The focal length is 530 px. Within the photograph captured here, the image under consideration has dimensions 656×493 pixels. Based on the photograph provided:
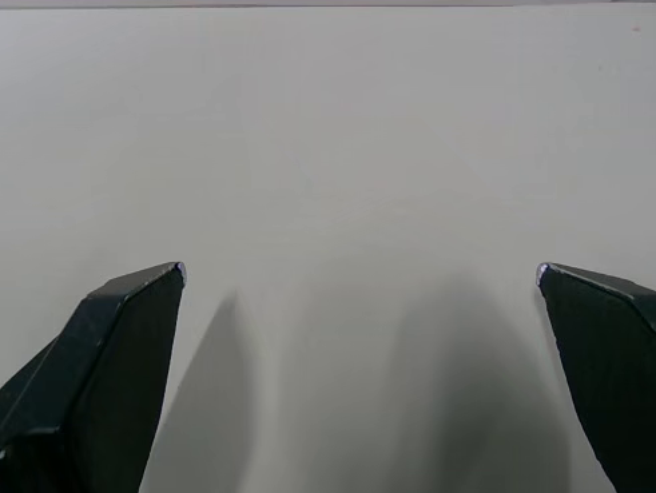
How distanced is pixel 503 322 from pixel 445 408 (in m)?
0.024

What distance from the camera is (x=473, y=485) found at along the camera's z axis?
0.090 meters

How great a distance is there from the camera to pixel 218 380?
10.7 centimetres

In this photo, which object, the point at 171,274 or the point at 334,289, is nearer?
the point at 171,274

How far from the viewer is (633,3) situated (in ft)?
0.682

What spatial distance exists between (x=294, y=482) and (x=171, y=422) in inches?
1.05

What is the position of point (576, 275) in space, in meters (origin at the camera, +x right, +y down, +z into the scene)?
(0.042, 0.005, 0.090)

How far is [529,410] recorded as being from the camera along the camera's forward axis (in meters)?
0.098

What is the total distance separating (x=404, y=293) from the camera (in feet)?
0.390

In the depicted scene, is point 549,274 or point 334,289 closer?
point 549,274

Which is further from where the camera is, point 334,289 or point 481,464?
point 334,289

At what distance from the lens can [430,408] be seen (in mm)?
100

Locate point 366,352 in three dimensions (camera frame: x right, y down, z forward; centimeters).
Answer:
(0.8, 2.2, 11.0)

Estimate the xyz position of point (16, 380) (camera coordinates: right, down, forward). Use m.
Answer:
(-0.038, 0.016, 0.063)

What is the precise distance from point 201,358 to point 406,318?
0.045 metres

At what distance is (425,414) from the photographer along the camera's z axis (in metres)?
0.100

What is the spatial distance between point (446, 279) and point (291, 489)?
0.056m

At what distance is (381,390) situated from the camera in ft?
0.341

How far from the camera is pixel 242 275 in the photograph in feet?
0.412
